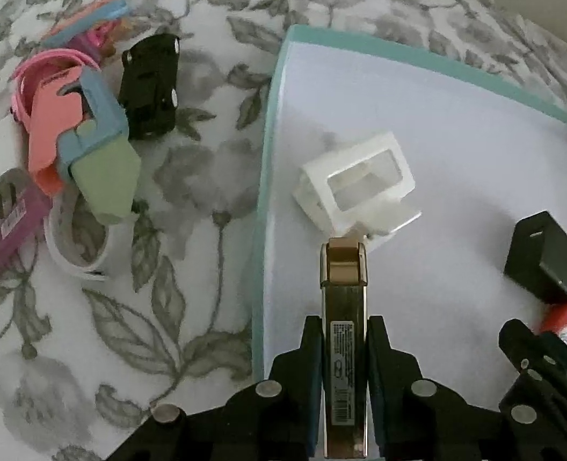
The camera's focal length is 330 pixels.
1. When you look at this photo, can you tell me which of the two, the slim gold-and-black patterned case @ (344,281) or the floral bedspread @ (73,357), is positioned farther away from the camera that took it?
The floral bedspread, by depth.
2. I'd like the distance from the camera to the black toy car @ (151,88). Round it.
Its depth is about 16 cm.
3. Distance of the red tube @ (562,319) from the lens? Round it.
It's 15 cm away.
4. Compare the depth of the teal-rimmed white tray @ (266,196) and the spot at (363,63). Which is farther?
The spot at (363,63) is the farther one.
5. Camera distance of the black plug adapter @ (546,263)? Round it.
That's 14 cm.
